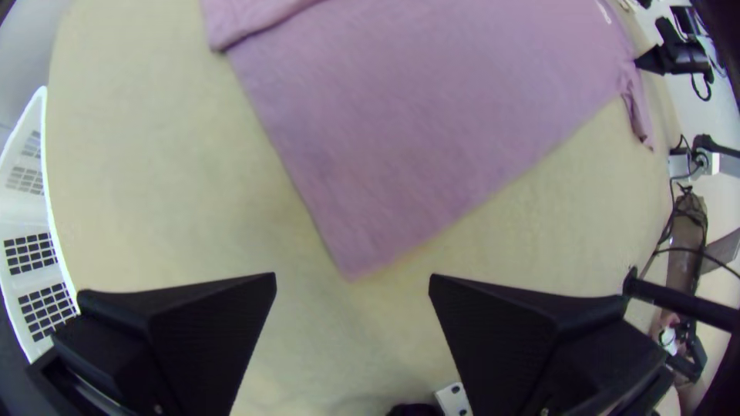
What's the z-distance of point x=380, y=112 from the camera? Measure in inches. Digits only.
6.5
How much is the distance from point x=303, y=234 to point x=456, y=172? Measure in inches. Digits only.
4.4
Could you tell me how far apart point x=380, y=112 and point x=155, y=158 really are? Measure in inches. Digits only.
6.5
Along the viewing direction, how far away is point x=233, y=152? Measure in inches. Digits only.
6.3
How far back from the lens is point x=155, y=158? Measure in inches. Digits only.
6.1
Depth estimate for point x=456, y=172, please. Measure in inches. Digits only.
6.8
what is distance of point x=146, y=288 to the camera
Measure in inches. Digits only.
6.2
